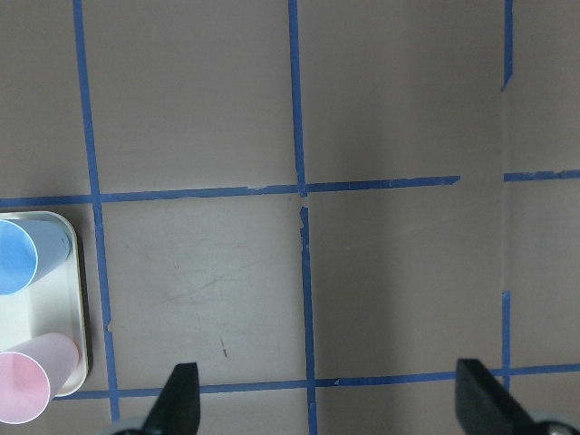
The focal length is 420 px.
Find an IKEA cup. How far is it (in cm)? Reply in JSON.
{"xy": [34, 246], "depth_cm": 40.8}
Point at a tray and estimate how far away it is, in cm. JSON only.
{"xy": [49, 305], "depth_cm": 49.7}
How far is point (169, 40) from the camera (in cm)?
47.2
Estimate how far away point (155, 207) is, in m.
0.491
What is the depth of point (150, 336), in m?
0.507
